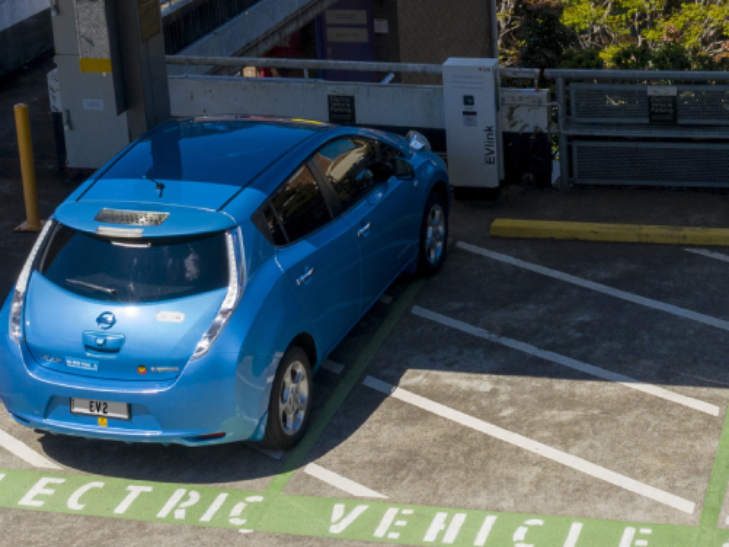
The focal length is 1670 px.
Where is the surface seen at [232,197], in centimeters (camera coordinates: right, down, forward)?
(-73, -42, 935)

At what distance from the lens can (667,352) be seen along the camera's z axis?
1032 centimetres

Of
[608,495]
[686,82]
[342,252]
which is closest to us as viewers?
[608,495]

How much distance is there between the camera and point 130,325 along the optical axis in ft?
29.0

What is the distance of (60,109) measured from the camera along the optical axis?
14924 mm

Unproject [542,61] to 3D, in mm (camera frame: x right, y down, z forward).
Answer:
(2218, -2646, 20733)

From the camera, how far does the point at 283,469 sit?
9151 mm

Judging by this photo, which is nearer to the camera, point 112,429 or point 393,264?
point 112,429

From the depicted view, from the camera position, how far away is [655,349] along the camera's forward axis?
34.1ft

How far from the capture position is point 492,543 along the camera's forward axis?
8.18 m

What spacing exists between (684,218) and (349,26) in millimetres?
13021

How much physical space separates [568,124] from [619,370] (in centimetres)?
422

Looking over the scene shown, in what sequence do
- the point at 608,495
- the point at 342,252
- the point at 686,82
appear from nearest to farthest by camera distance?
the point at 608,495 < the point at 342,252 < the point at 686,82

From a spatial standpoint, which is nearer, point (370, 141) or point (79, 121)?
point (370, 141)

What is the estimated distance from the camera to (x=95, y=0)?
13318 millimetres

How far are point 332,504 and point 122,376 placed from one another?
1.28 meters

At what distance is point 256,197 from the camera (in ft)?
31.0

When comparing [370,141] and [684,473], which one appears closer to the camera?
[684,473]

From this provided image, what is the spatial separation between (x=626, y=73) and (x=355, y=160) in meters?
3.75

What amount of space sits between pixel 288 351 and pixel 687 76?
558cm

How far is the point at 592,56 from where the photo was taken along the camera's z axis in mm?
14806

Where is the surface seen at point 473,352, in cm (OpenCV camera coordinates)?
(69, 50, 1054)

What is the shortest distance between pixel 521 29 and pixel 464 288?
42.8 feet
